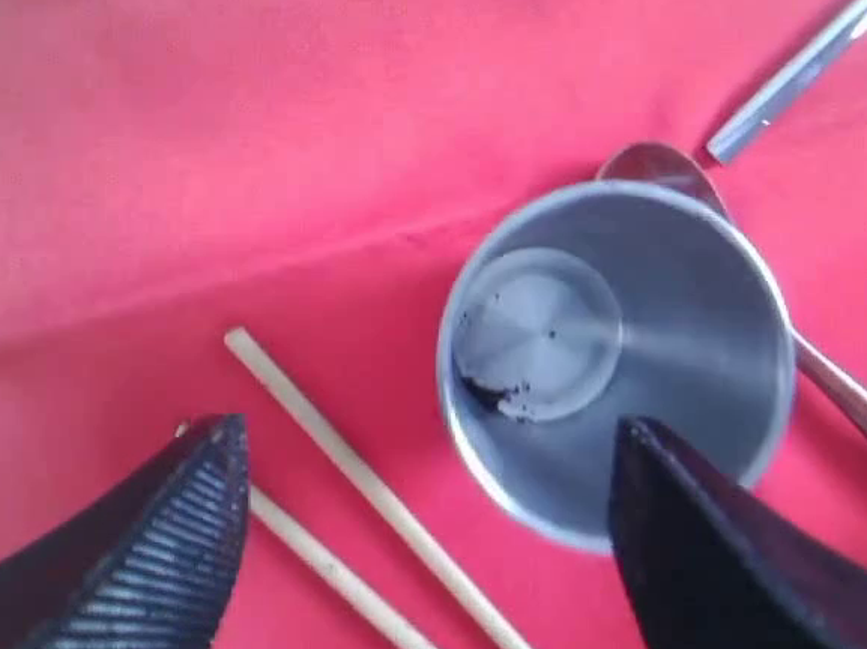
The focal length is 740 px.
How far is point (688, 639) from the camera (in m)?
0.09
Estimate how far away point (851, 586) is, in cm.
7.2
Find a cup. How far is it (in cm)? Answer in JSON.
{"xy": [613, 301], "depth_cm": 23.8}
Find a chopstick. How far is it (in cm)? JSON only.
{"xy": [239, 341], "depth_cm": 22.5}
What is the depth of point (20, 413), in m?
0.22
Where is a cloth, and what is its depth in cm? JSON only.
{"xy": [209, 138], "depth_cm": 22.1}
